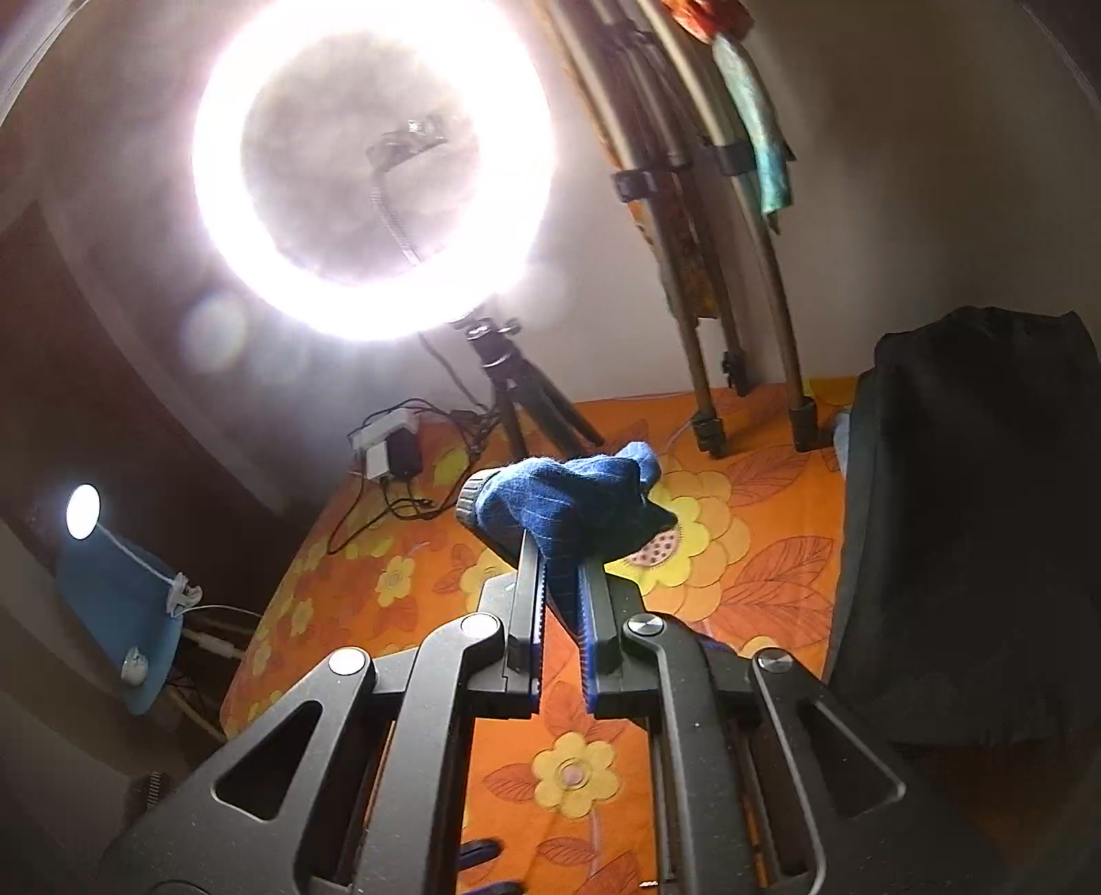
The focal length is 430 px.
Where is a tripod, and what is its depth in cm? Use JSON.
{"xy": [517, 380], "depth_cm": 31.9}
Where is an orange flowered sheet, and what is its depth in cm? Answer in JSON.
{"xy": [747, 566], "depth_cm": 28.6}
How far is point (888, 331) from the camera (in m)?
0.288
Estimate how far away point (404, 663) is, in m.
0.069
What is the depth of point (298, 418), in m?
0.889
